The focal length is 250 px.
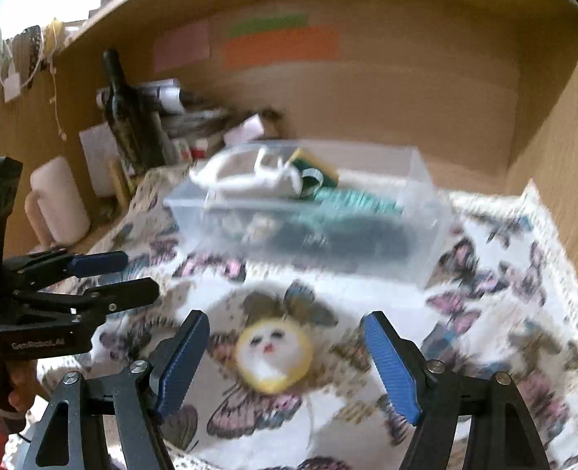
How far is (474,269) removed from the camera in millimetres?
211

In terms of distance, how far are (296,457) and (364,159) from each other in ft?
1.048

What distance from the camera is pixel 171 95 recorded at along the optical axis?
1.061ft

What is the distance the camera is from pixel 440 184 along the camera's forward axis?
394 millimetres

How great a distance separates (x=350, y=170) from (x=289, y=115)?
0.176m

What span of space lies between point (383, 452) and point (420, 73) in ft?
1.508

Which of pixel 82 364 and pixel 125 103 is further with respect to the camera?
pixel 125 103

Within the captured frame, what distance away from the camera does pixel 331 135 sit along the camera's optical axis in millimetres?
417

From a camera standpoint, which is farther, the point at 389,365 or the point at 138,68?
the point at 138,68

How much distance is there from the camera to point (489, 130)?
304 millimetres

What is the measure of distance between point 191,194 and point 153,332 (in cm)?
14.8

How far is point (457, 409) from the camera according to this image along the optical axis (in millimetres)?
47

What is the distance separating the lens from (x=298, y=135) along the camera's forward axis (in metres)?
0.435

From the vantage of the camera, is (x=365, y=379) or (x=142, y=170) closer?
(x=365, y=379)

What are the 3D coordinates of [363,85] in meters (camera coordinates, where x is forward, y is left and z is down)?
(0.349, -0.121, -0.245)

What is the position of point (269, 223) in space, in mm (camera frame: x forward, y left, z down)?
(213, 16, -10)

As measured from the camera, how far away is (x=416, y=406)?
0.056 meters
